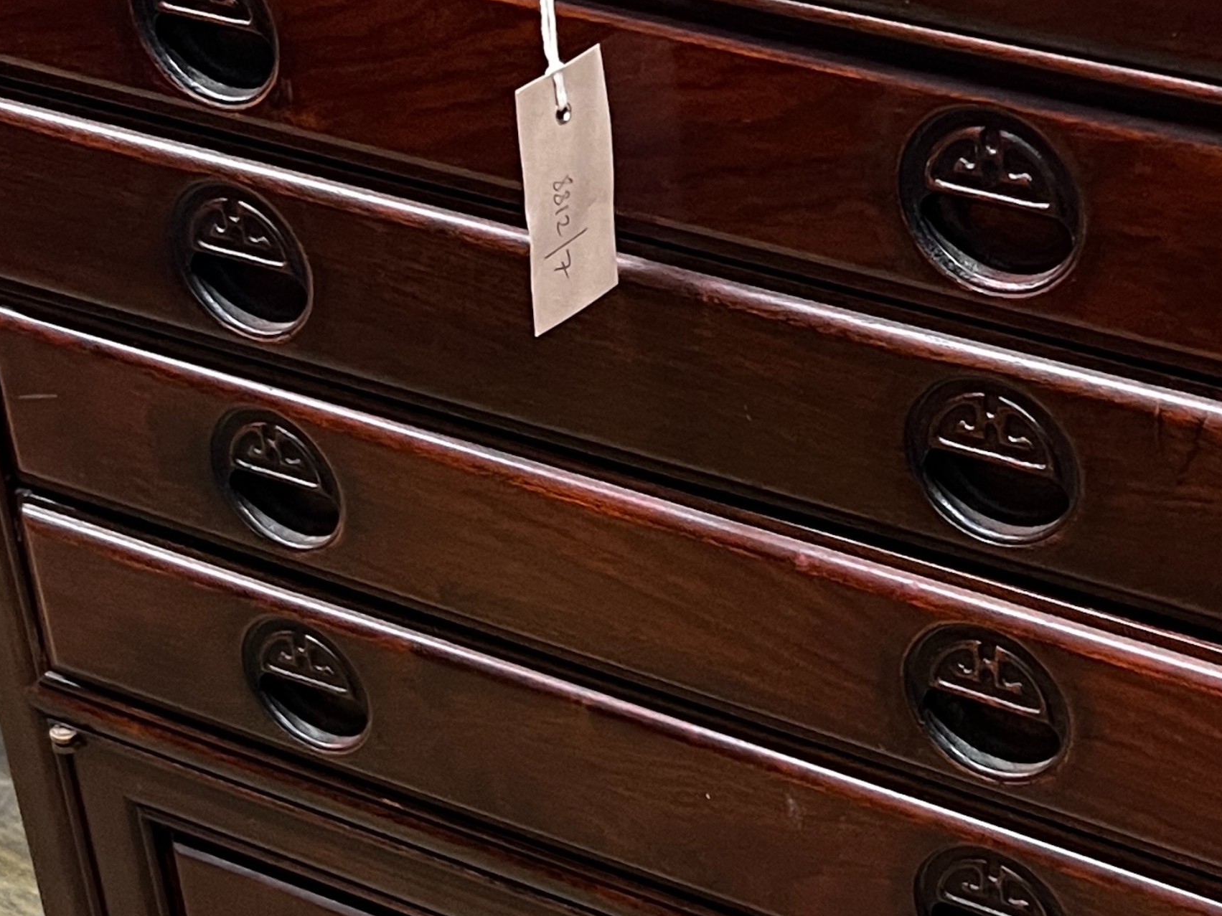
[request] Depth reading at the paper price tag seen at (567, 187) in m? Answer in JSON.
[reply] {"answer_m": 1.25}
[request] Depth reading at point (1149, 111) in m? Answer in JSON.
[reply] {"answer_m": 1.17}
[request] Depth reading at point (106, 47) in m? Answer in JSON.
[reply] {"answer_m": 1.35}
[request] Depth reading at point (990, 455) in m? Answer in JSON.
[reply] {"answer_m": 1.24}
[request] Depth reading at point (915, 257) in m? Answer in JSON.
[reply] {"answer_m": 1.22}
